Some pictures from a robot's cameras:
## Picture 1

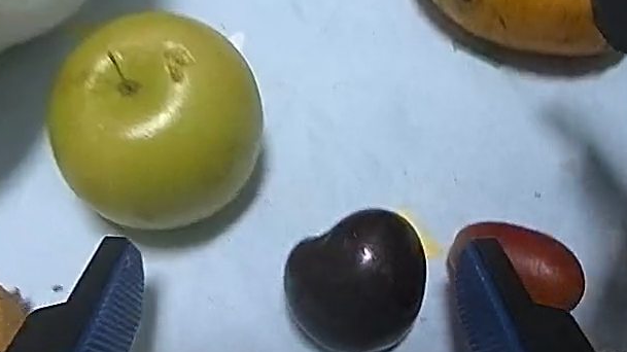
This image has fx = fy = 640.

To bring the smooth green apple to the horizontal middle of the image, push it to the right.
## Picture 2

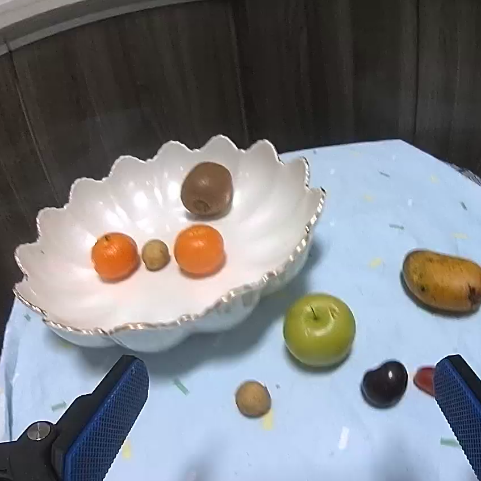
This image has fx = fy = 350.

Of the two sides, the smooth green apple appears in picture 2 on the right.
